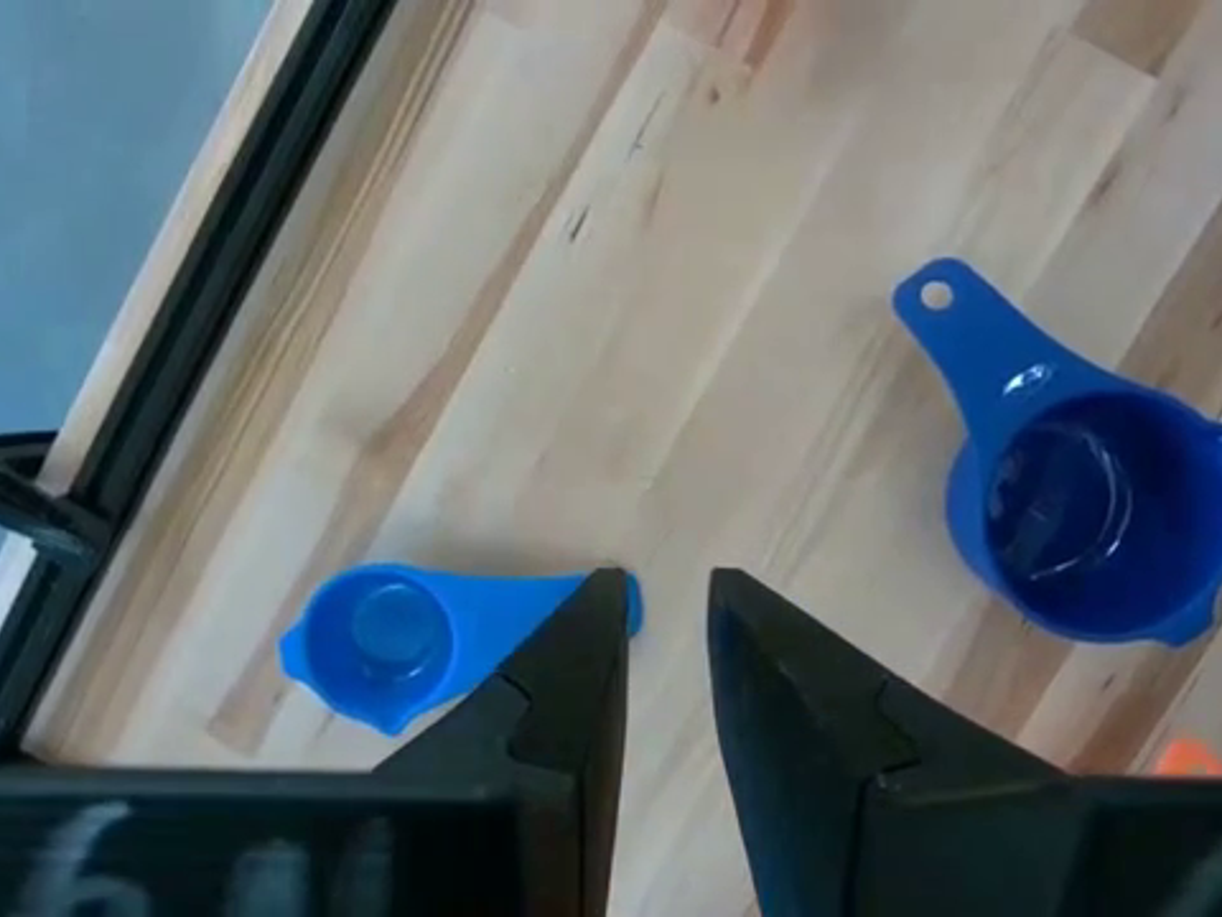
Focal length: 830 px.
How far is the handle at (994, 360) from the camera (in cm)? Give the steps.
Physical size ≈ 3.6 cm
Edge pixels: (960, 407), (1025, 319)
Apparent size = √((1025 − 960)² + (407 − 319)²) = 109 px
Depth = focal length × physical size / apparent size = 830 × 3.6 / 109 = 27.4 cm
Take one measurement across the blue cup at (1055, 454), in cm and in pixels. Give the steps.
Physical size ≈ 7.8 cm
Edge pixels: (980, 577), (1105, 373)
Apparent size = √((1105 − 980)² + (577 − 373)²) = 239 px
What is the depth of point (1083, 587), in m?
0.307
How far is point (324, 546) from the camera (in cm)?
34.5
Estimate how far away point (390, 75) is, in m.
0.329
